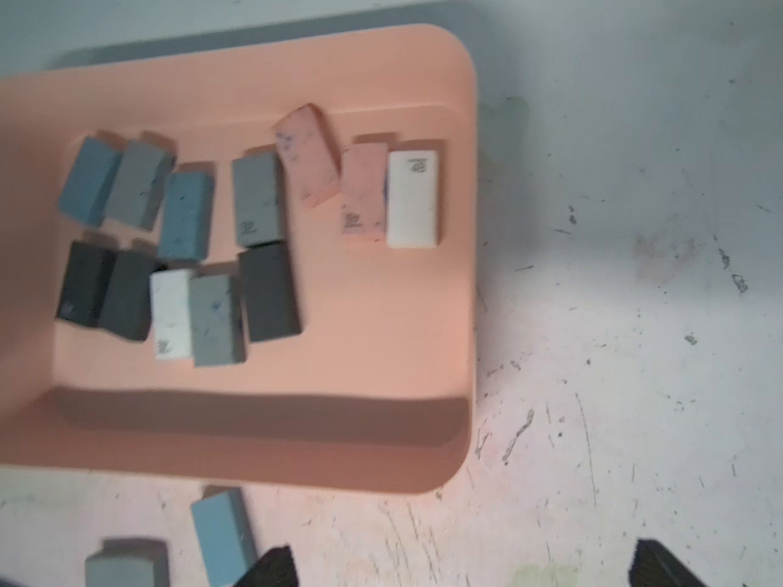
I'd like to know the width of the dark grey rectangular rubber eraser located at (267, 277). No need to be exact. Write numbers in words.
three centimetres
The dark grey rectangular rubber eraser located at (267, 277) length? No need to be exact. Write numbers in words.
five centimetres
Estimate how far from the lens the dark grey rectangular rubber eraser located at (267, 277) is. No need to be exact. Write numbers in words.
twenty-two centimetres
